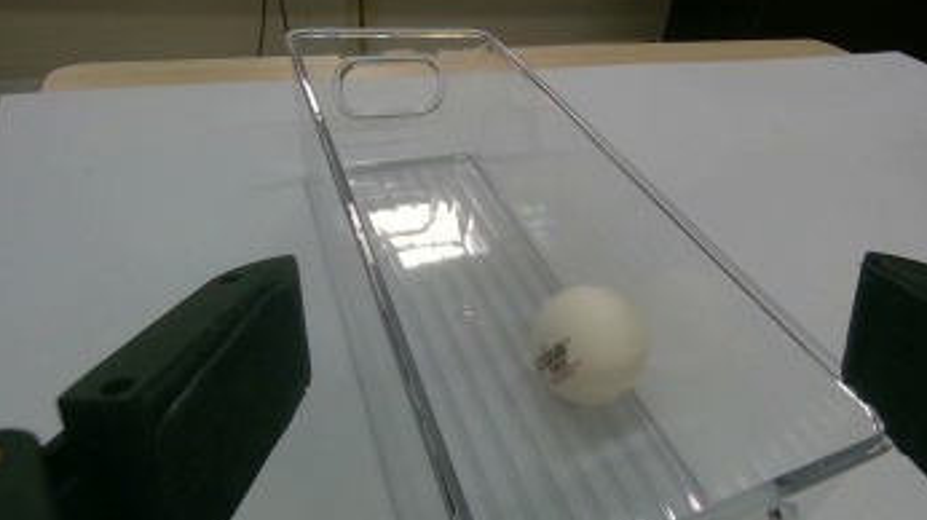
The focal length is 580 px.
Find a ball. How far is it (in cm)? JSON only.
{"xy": [590, 344], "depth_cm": 18.5}
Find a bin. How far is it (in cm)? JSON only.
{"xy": [392, 92], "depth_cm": 30.6}
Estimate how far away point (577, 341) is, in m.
0.186
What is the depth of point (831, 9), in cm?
117.0
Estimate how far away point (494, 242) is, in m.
0.275
